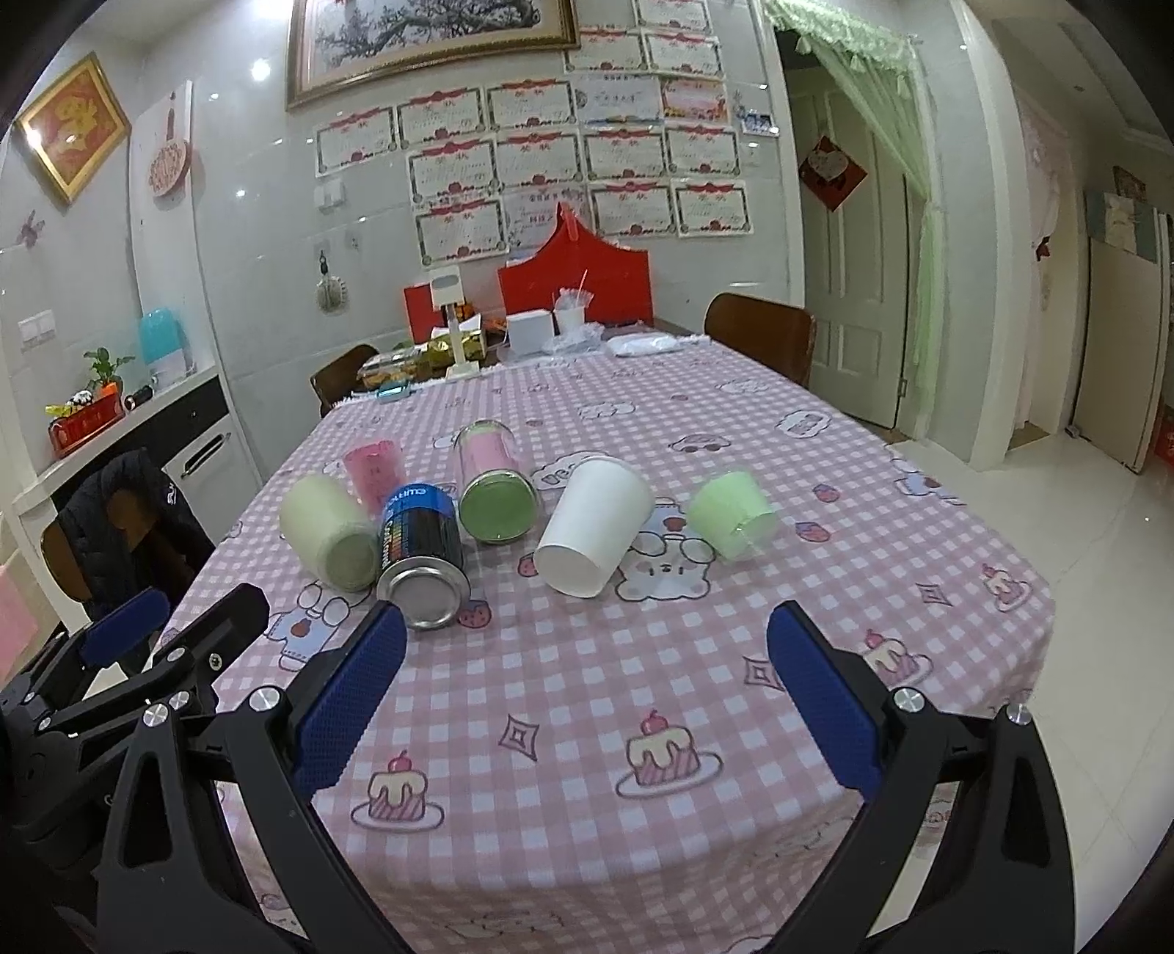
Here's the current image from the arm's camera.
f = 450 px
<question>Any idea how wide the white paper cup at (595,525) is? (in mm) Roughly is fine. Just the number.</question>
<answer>59</answer>
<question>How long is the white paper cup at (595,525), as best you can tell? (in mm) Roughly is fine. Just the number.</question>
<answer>105</answer>
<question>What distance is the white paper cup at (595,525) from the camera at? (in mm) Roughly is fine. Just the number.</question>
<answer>303</answer>
